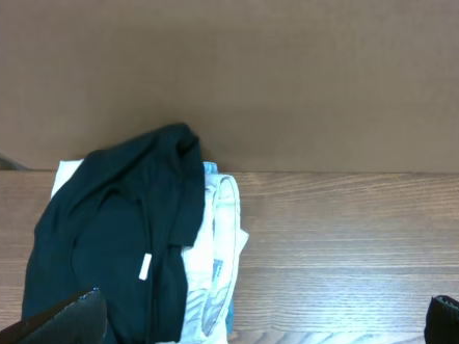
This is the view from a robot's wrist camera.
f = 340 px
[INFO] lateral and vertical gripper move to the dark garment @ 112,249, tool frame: Left 17.3 cm, then down 15.4 cm.
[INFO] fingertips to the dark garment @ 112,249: 32.8 cm.
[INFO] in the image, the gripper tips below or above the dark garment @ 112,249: Below.
